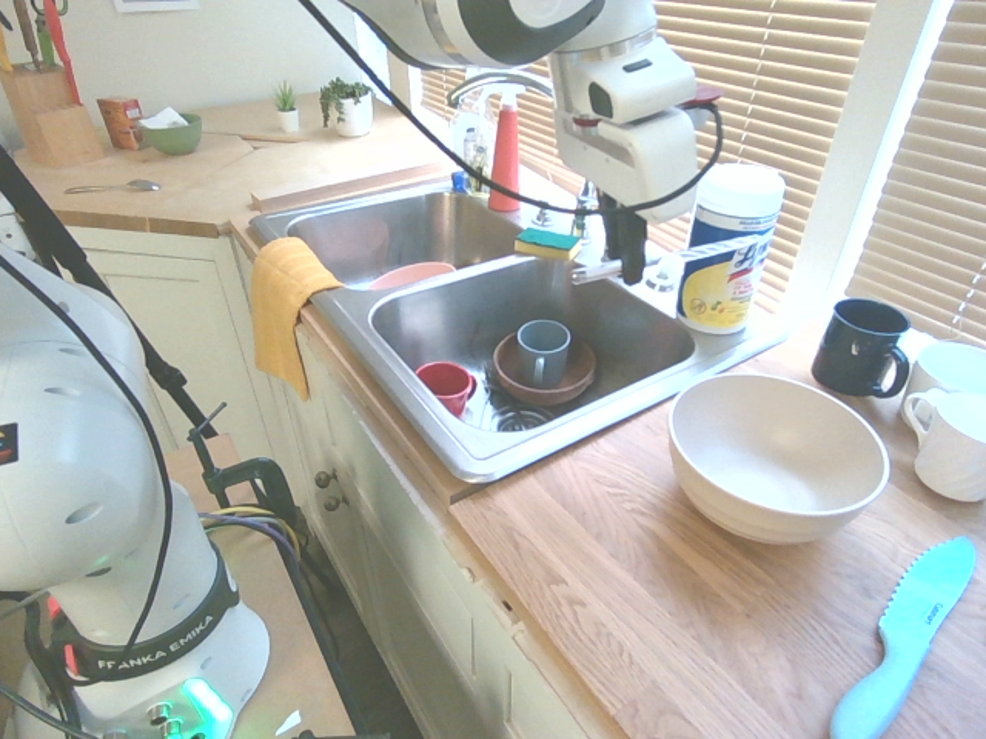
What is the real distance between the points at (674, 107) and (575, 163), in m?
0.154
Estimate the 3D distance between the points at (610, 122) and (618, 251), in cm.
14.6
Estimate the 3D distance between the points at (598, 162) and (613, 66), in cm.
9.3
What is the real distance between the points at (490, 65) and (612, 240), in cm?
21.6
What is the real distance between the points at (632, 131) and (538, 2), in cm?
10.9
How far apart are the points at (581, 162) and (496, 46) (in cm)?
19.1
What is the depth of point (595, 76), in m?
0.448
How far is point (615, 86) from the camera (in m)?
0.433
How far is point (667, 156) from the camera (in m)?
0.442
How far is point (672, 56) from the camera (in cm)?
44.7
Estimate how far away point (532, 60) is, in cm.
41.1
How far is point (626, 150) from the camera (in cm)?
47.7
